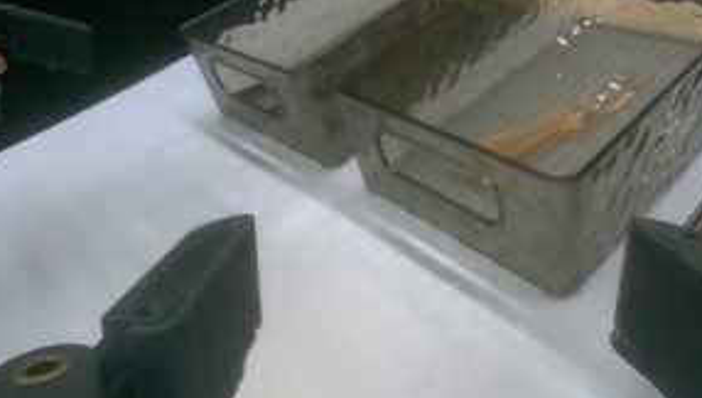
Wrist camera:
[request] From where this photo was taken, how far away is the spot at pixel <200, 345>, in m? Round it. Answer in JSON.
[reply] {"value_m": 0.07}
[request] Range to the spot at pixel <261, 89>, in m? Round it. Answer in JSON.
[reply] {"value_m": 0.38}
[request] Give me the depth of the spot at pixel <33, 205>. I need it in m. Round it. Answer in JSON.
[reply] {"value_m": 0.43}
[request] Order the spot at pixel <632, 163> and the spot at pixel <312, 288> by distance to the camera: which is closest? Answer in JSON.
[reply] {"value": "spot at pixel <632, 163>"}
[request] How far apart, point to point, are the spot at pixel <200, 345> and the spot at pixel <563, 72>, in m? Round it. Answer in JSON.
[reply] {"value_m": 0.37}
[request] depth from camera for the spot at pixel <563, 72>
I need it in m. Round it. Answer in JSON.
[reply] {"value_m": 0.38}
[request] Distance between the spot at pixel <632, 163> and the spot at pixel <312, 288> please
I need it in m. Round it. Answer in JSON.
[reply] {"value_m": 0.17}
